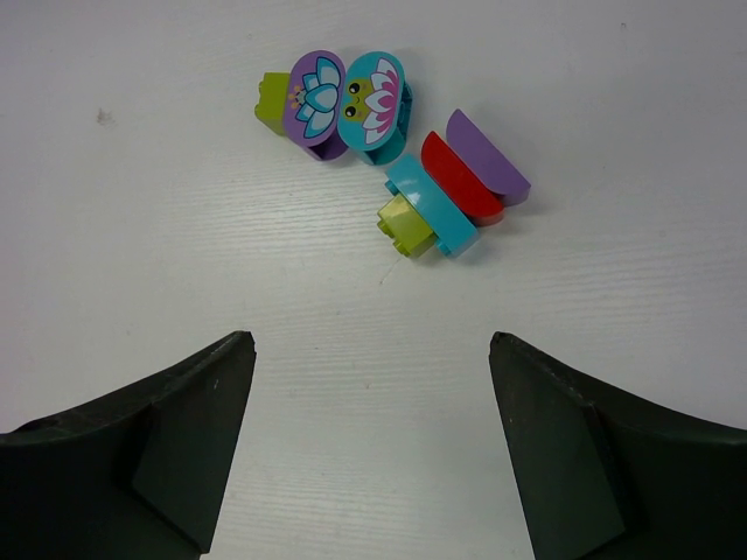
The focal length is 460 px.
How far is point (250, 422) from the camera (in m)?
0.32
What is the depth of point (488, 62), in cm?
29.3
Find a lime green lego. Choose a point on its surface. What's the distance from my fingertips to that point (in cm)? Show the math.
Where the fingertips would meet: at (369, 342), depth ≈ 14.9 cm
Lime green lego: at (400, 222), depth ≈ 26.9 cm
Ahead = object depth - fingertip depth = 26.9 - 14.9 = 12.0 cm
Right of the fingertips ≈ 1.8 cm
Down from the fingertips ≈ -5.3 cm
Distance = √(ahead² + right² + down²) = √(12.0² + 1.8² + (-5.3)²) = 13.2 cm
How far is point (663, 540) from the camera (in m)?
0.06
